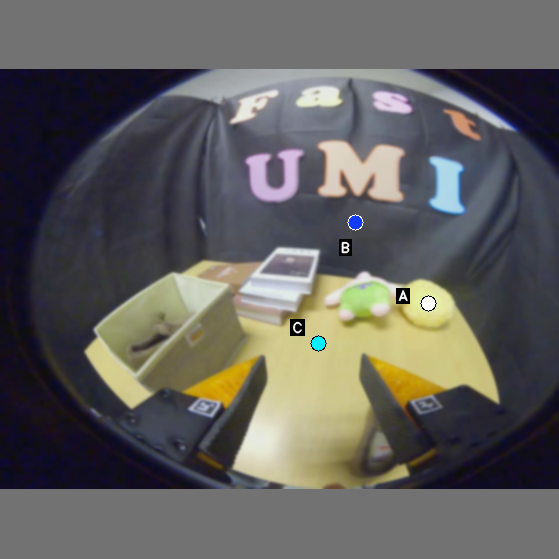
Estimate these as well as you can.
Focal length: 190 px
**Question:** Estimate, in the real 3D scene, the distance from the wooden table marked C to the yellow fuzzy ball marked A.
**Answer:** 0.322 m

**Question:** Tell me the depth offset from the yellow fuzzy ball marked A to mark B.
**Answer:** 0.364 m

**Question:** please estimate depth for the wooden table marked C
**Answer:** 0.416 m

